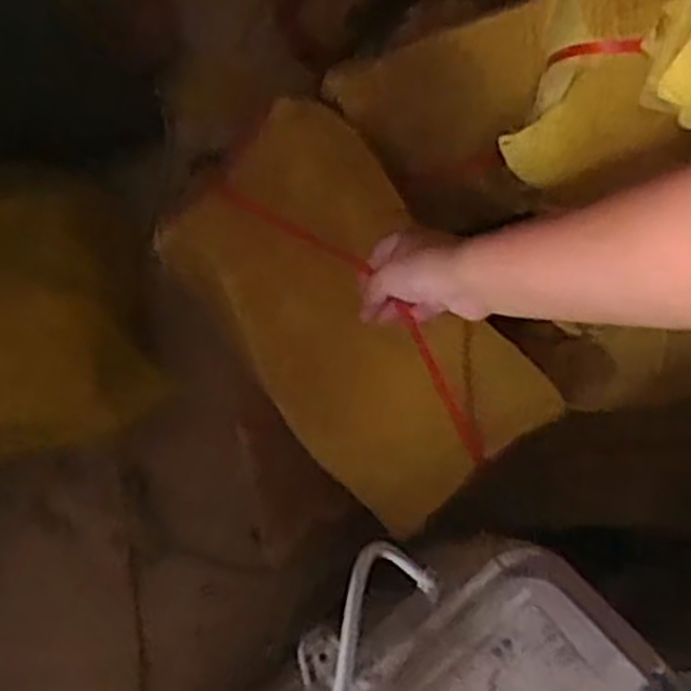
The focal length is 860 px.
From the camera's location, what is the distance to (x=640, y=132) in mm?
631

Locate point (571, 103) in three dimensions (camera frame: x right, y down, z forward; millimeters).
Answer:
(165, -176, 625)

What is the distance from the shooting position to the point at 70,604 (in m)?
1.222

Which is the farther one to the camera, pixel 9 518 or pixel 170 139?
pixel 170 139

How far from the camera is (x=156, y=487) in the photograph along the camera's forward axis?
1224 millimetres

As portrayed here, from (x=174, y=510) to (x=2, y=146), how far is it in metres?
0.569

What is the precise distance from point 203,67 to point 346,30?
26.6 centimetres

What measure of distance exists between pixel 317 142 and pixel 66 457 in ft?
2.197

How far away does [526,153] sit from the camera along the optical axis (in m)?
0.659

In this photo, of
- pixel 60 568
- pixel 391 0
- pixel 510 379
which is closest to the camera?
pixel 510 379

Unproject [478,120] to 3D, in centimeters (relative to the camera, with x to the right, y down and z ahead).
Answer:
(12.5, -21.1, 80.7)

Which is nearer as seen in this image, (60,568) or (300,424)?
(300,424)

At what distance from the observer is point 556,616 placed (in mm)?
386

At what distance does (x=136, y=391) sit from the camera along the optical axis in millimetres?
1174

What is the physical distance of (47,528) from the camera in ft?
4.023

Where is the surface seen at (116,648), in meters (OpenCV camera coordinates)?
(-0.322, 0.426, 1.223)

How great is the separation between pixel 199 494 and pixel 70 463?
0.193 meters

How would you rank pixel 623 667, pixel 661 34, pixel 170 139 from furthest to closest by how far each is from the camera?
pixel 170 139 > pixel 661 34 > pixel 623 667

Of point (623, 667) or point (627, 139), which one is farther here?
point (627, 139)

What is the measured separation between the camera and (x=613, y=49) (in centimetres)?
63.1

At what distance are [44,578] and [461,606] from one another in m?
0.982

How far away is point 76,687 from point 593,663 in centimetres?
100.7

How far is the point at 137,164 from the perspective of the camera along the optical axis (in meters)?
1.297
